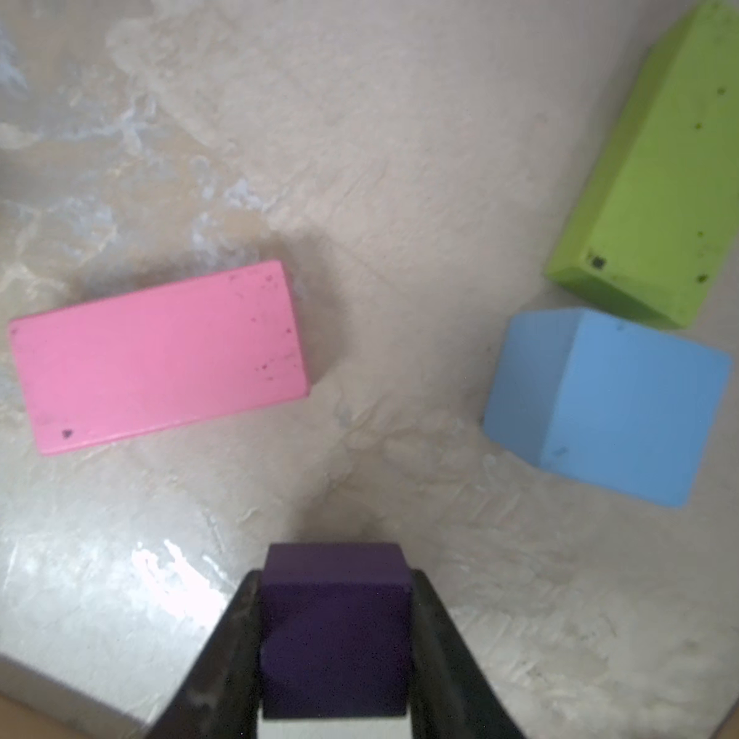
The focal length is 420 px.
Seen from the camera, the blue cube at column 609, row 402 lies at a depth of 0.079m.
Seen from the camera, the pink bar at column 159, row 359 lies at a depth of 0.091m.
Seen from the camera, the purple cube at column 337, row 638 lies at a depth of 0.086m.
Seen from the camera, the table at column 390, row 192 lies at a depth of 0.105m.
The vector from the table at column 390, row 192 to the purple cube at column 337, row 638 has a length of 0.097m.
